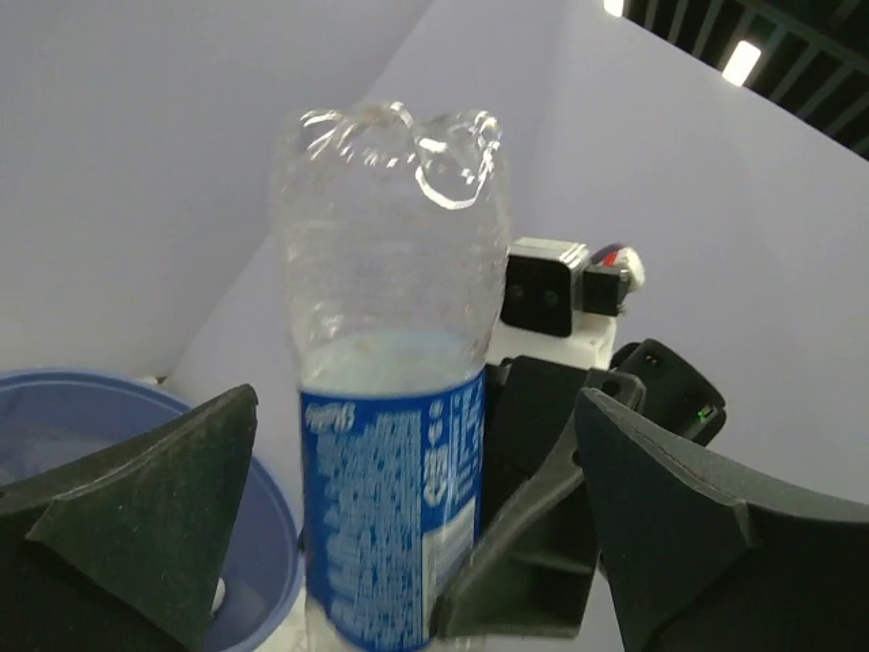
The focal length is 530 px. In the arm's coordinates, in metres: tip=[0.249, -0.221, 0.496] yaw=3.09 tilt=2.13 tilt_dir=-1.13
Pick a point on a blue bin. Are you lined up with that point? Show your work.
Blue bin: at (61, 414)
Going straight down, the gripper lands at: (414, 399)
Gap right in the picture ≈ -0.175 m
Gap up in the picture ≈ 0.240 m, ignoring height (the point only appears below the landing spot because of the viewpoint)
Picture right, in the arm's axes = (cos(yaw), sin(yaw)) = (cos(3.09), sin(3.09)) = (-0.999, 0.052)
Picture up, in the arm's axes = (-sin(yaw), cos(yaw)) = (-0.052, -0.999)
Move = gap right * picture right + gap up * picture up = -0.175 * (-0.999, 0.052) + 0.240 * (-0.052, -0.999) = (0.162, -0.249) m
Target = tip + move = (0.249, -0.221) + (0.162, -0.249) = (0.411, -0.470) m
Distance to move = sqrt(0.162^2 + (-0.249)^2) = 0.297 m
Lined up (within 0.02 m)? 0.297 >= 0.02, so no
